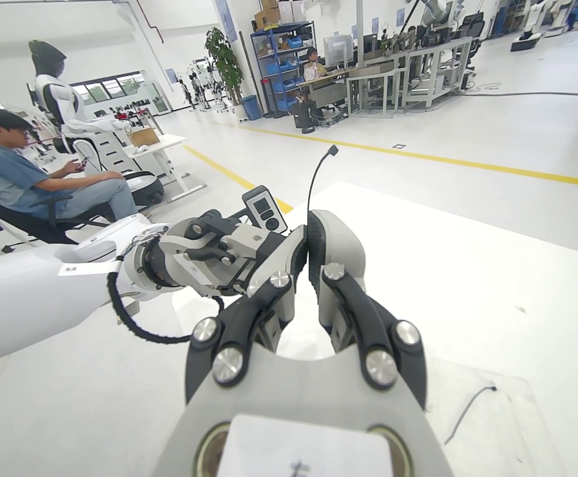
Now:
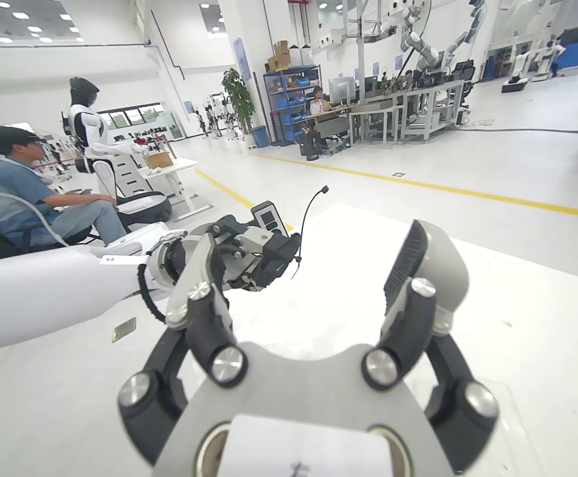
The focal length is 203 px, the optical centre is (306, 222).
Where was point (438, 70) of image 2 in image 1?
[445, 25]
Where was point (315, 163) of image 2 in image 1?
[311, 136]
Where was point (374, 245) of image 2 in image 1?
[378, 227]
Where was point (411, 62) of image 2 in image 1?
[414, 16]
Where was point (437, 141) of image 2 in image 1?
[440, 108]
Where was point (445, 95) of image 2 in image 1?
[451, 56]
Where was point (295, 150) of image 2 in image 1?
[289, 122]
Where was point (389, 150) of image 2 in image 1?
[390, 119]
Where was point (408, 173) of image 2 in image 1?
[410, 144]
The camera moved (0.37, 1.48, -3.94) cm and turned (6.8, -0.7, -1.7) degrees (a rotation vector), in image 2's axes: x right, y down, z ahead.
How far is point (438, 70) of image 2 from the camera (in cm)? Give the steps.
Match in image 1: (445, 25)
Lens distortion: small
Corrected for the turn = (445, 25) rotated by (-6.8, 0.7, 1.7) degrees = (440, 70)
Shift in x = 440 − 438 = 2 px, too small to triangulate
Estimated depth ≈ 322.3 cm
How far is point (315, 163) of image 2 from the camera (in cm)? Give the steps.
Match in image 1: (311, 136)
Lens distortion: small
Corrected for the turn = (311, 136) rotated by (-6.8, 0.7, 1.7) degrees = (315, 163)
Shift in x = 315 − 315 = 0 px, too small to triangulate
Estimated depth ≈ 357.2 cm
